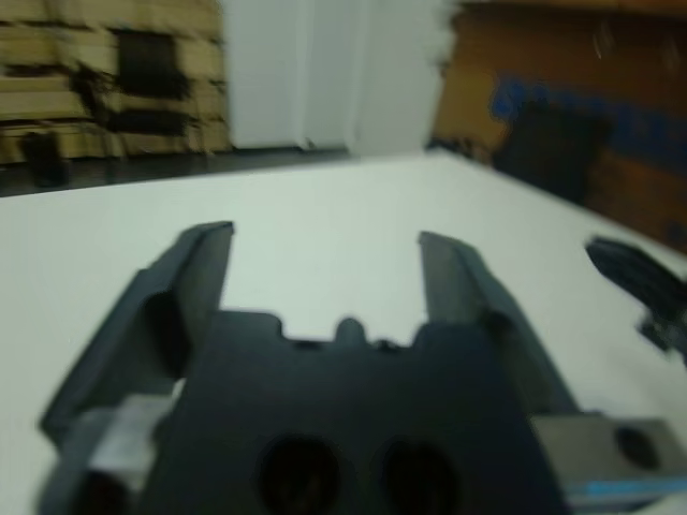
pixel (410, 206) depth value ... 0.53 metres
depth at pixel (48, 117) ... 1.76 metres
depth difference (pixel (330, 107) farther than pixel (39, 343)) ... 2.03 metres
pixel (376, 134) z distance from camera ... 2.22 metres
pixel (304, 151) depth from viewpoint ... 2.43 metres
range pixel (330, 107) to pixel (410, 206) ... 2.04 metres
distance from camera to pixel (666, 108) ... 1.11 metres
